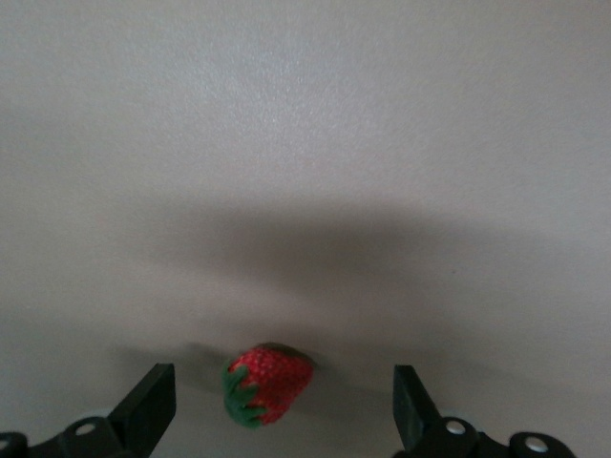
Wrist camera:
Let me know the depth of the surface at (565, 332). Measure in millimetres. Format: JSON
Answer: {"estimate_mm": 164}
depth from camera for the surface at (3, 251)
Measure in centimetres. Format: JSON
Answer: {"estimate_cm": 16.4}
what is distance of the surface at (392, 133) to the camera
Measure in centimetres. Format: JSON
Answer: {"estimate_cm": 15.2}
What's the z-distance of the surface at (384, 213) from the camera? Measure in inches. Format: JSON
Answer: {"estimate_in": 6.2}
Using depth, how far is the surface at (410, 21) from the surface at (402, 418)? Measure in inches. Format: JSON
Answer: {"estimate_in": 6.0}
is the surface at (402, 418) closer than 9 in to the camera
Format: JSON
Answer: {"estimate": true}
